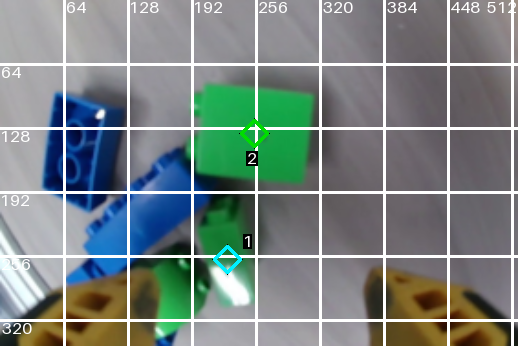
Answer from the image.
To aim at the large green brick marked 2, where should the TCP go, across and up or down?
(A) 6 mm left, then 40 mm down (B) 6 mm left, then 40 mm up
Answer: B
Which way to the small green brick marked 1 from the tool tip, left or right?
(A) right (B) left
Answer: B
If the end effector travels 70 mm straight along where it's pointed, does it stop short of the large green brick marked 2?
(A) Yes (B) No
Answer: B
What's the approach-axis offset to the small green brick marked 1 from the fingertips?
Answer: 17 mm
